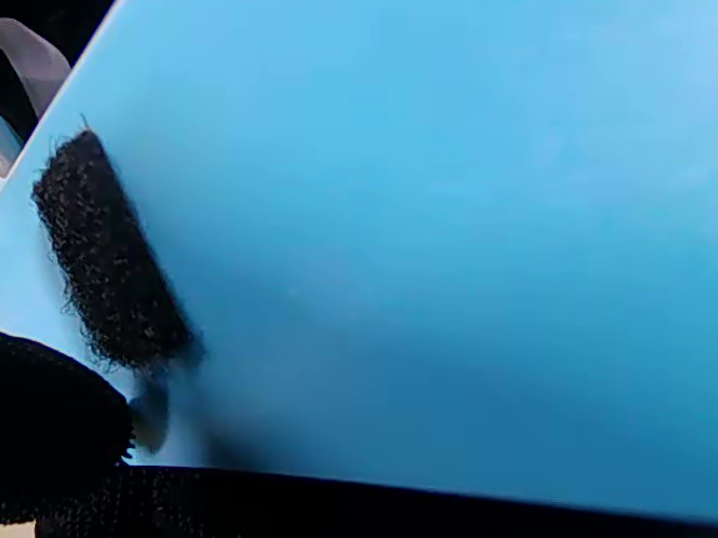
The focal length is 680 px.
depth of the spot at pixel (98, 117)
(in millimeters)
78 millimeters.
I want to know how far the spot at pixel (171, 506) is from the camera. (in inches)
3.4 inches.
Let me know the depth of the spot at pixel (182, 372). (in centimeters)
8.3 centimeters.
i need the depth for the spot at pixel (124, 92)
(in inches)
2.9 inches.
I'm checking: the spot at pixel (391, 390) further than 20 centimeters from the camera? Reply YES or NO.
NO.
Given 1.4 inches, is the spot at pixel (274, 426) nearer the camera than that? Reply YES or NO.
NO.
